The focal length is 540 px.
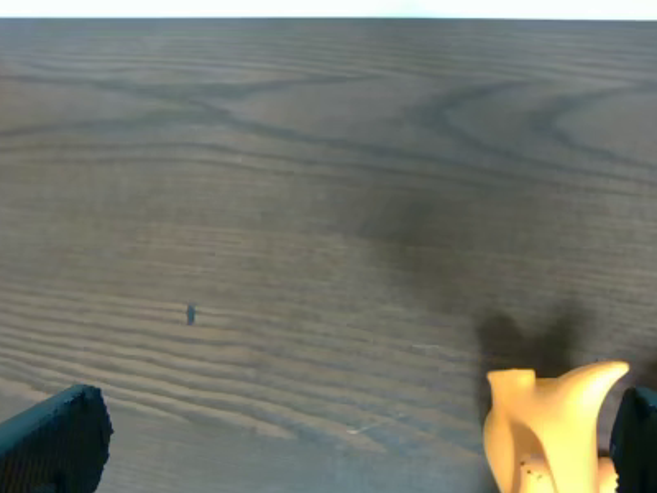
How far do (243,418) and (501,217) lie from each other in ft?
0.74

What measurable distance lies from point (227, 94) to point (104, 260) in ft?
0.57

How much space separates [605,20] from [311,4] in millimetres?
249

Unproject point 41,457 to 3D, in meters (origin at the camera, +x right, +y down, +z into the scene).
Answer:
(-0.044, 0.032, 0.084)

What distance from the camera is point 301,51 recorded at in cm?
46.7

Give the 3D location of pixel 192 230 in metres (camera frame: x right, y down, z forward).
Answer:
(-0.106, -0.012, 0.423)

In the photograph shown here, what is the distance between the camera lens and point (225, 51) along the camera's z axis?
482mm

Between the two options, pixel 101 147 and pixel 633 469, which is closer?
pixel 633 469

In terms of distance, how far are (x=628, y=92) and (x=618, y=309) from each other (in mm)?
173

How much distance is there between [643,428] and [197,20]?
0.52m

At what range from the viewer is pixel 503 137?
1.318 ft

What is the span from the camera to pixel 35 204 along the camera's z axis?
46.0 centimetres

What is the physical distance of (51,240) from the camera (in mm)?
444

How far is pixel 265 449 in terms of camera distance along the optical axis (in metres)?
0.35

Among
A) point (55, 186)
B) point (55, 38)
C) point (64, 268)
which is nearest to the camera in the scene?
point (64, 268)

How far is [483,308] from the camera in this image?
1.180 feet

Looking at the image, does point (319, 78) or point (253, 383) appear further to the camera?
point (319, 78)

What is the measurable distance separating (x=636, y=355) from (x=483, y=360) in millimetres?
95

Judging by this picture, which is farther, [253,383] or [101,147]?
[101,147]

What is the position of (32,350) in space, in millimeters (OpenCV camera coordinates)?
(-223, 78, 411)

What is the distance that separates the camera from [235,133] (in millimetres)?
448

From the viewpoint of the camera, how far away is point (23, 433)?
0.08 metres

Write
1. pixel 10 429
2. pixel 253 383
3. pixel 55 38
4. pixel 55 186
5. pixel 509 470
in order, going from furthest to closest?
pixel 55 38, pixel 55 186, pixel 253 383, pixel 509 470, pixel 10 429
